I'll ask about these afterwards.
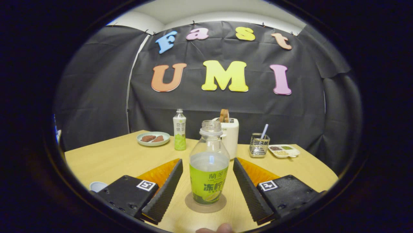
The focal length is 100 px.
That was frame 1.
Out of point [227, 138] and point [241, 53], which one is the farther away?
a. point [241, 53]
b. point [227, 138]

a.

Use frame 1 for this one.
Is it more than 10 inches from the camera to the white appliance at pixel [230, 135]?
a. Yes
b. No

a.

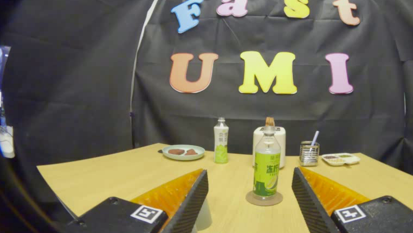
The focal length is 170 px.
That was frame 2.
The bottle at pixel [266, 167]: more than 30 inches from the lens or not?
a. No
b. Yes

a.

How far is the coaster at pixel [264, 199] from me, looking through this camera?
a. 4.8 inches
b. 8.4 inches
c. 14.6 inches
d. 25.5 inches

c.

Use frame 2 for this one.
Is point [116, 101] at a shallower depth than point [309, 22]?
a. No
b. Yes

a.

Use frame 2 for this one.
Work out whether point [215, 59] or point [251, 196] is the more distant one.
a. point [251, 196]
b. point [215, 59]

b.

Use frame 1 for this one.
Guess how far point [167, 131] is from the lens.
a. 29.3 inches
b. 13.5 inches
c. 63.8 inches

a.

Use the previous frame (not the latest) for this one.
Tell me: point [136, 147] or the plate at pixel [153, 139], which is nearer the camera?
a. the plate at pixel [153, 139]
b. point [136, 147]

b.

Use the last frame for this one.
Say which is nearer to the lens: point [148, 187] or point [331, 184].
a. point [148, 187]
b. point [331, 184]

b.

